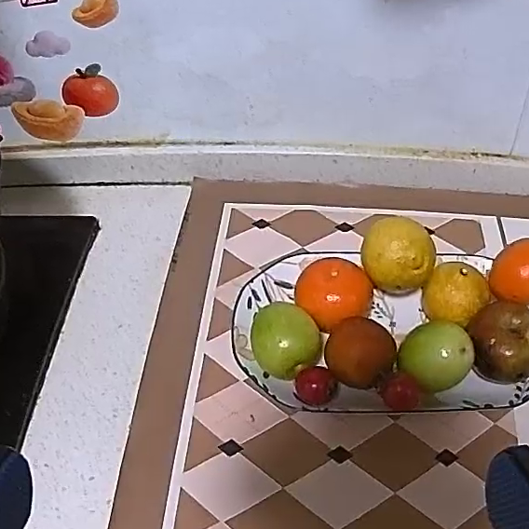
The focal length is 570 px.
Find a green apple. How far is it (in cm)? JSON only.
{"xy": [282, 340], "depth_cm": 42.5}
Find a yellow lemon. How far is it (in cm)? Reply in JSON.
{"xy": [398, 252], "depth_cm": 44.2}
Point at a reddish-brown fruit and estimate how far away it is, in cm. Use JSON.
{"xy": [359, 350], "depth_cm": 41.2}
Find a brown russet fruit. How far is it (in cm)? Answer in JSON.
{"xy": [506, 340], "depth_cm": 39.9}
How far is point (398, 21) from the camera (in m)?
0.462
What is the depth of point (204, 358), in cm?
48.1
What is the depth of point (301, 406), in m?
0.417
